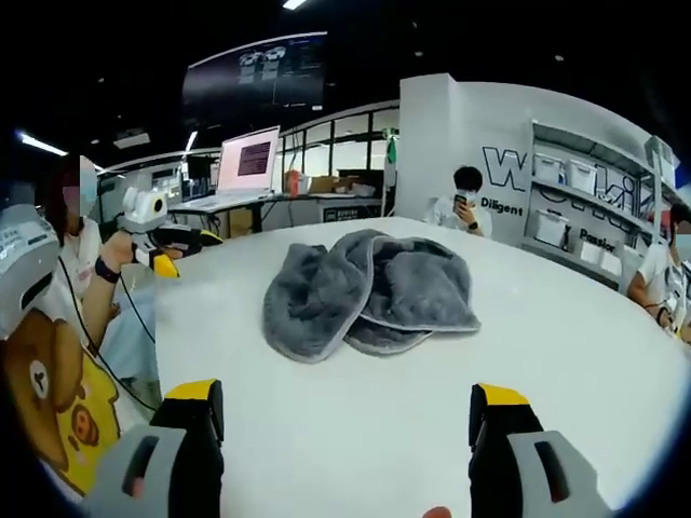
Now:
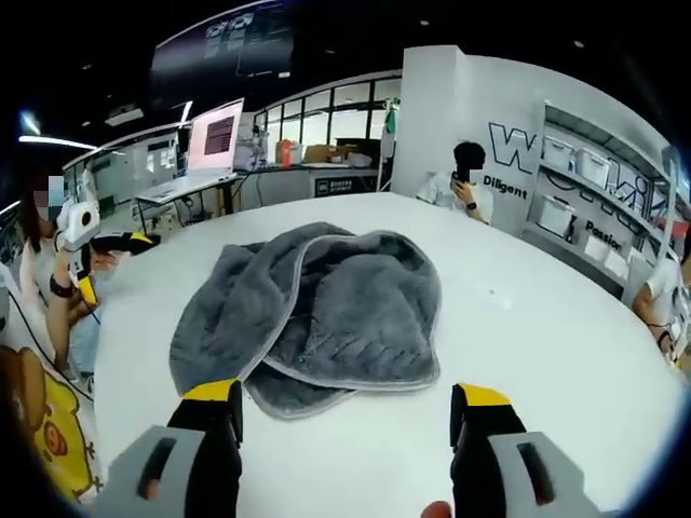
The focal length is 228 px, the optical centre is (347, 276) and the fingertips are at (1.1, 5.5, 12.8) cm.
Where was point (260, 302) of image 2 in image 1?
[344, 278]
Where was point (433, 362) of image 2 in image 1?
[474, 317]
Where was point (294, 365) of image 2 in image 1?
[383, 317]
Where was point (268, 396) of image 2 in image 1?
[367, 341]
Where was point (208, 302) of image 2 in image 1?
[292, 283]
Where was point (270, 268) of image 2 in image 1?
[345, 256]
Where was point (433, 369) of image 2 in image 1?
[475, 321]
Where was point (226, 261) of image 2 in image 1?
[296, 256]
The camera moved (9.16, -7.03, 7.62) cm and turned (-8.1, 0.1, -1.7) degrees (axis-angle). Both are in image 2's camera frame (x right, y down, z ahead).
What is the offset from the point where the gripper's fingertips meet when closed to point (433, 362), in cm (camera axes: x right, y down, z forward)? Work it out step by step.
In image 1: (474, 317)
Lens distortion: large, but it has little effect on this depth
Without the rotation = (474, 317) rotated by (8.1, -0.1, 1.7) degrees = (471, 288)
Parallax in y = 288 - 362 = -74 px
Pixels from centre = 288 - 276 = 12 px
Depth = (focal length * move down - pixels from centre * move ahead) / parallax = (228 * (-7.03) - 12 * 7.62) / (-74) = (-1602.84 - 91.44) / (-74) = -1694.28 / (-74) = 22.9 cm
Right of the camera: about 9.5 cm
Down from the camera: about 9.5 cm
Offset = (right, down, depth) - fingertips = (9.5, 9.5, 22.9) - (1.1, 5.5, 12.8) = (8.4, 4.0, 10.1) cm
Between the fingers? no
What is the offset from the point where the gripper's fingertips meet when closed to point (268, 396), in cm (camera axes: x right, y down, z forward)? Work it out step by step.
In image 1: (367, 341)
Lens distortion: too large to triangulate
Estimated depth: about 17.9 cm
Right of the camera: about -7.2 cm
Down from the camera: about 11.0 cm
Offset = (right, down, depth) - fingertips = (-7.2, 11.0, 17.9) - (1.1, 5.5, 12.8) = (-8.3, 5.5, 5.1) cm
Between the fingers? no
